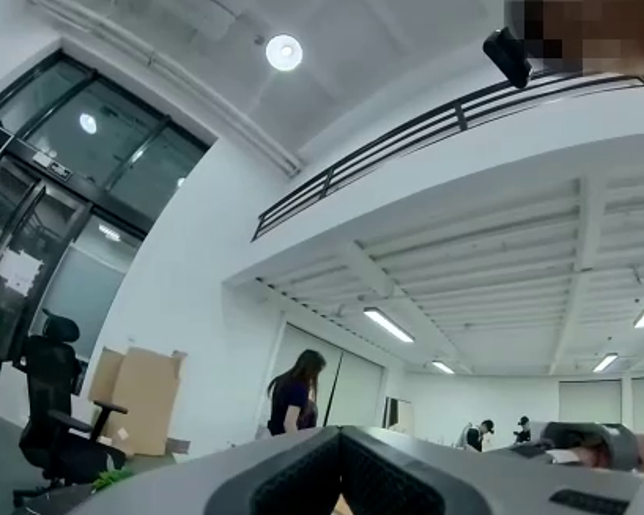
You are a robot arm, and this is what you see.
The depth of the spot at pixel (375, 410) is 200.8 inches.
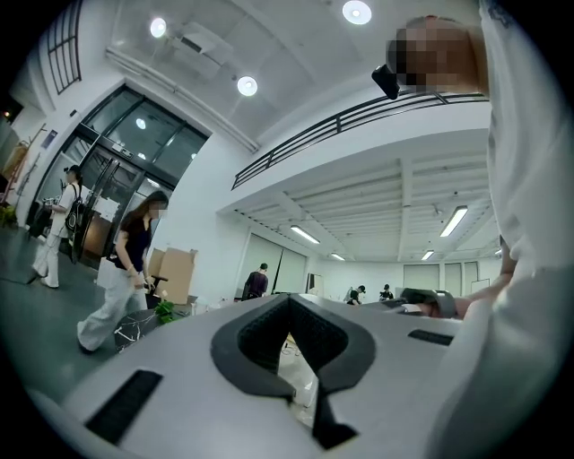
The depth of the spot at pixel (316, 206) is 105.7 inches.
